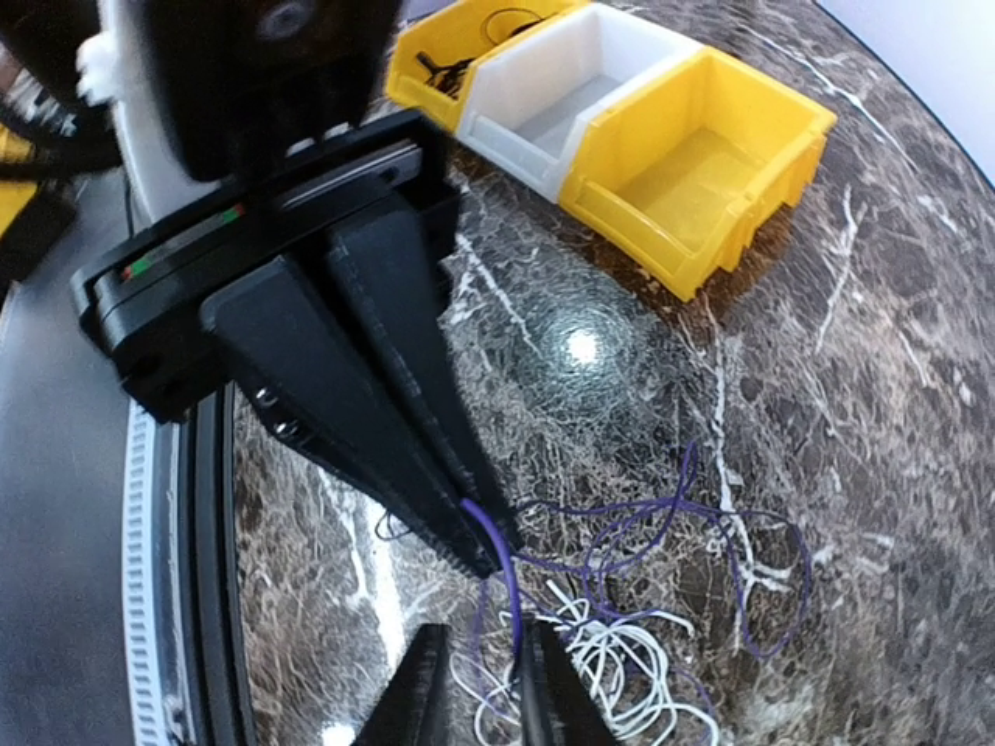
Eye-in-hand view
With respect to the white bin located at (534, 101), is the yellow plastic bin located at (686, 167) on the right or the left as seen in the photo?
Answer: Right.
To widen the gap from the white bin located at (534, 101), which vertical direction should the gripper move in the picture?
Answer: Down.
